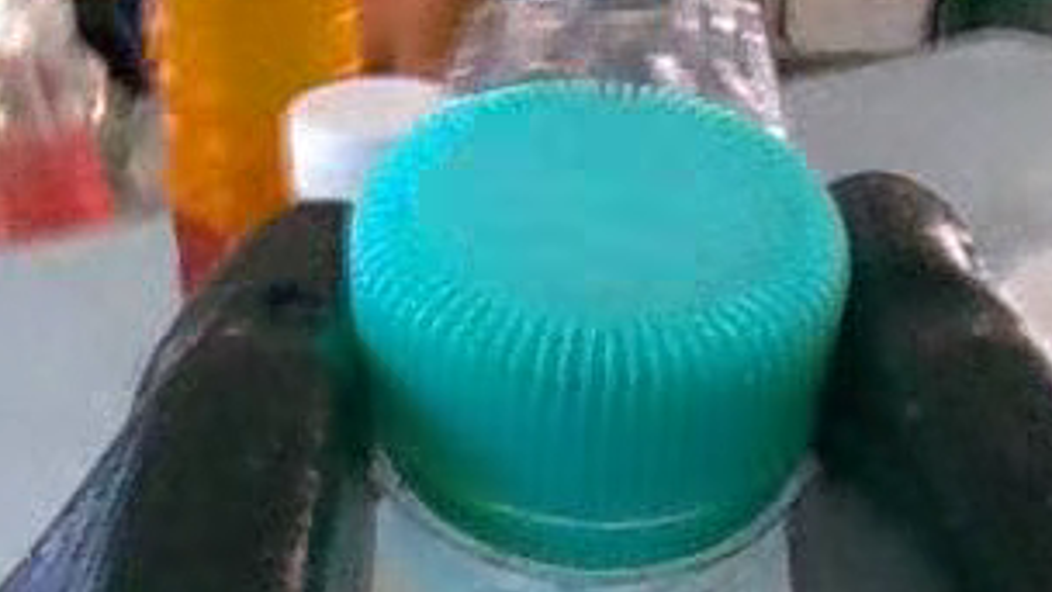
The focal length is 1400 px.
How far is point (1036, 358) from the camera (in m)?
0.074
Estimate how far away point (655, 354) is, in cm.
7.5
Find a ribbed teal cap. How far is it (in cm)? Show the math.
Position in the image: (600, 275)
Edges: (358, 327), (832, 327)
Size in the image = 832 - 358 = 474 px
Physical size ~ 2.7 cm
Distance = focal length * physical size / size in the image = 1400 * 2.7 / 474 = 8.0 cm
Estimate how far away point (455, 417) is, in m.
0.080
